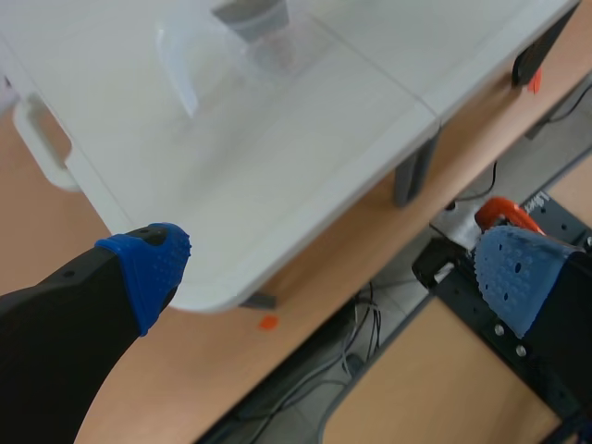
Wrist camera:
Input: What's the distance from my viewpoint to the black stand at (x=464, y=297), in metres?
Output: 0.443 metres, roughly.
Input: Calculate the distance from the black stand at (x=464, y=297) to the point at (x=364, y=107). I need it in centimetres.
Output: ~27.2 centimetres
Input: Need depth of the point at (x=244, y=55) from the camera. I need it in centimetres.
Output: 34.5 centimetres, roughly.
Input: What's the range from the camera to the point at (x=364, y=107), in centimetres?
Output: 31.1 centimetres.
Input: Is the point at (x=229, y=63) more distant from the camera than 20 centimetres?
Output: yes
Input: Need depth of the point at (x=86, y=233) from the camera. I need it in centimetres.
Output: 58.6 centimetres.
